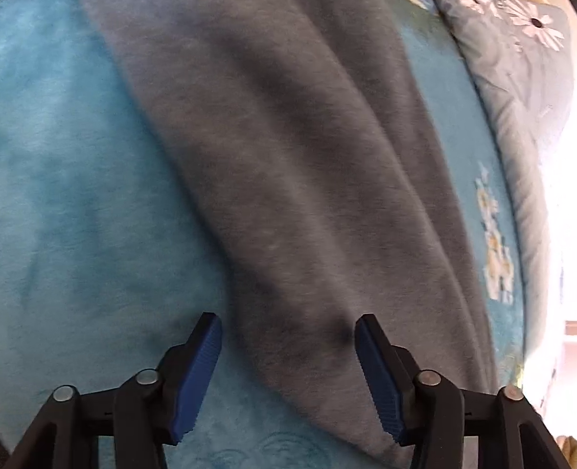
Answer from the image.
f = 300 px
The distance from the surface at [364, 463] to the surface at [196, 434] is 0.133m.
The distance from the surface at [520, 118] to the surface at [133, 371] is 0.660m.
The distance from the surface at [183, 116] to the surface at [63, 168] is 0.053m.
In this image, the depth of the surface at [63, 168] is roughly 0.089m.
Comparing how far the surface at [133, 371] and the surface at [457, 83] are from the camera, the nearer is the surface at [133, 371].
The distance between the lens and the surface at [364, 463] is 0.165m.
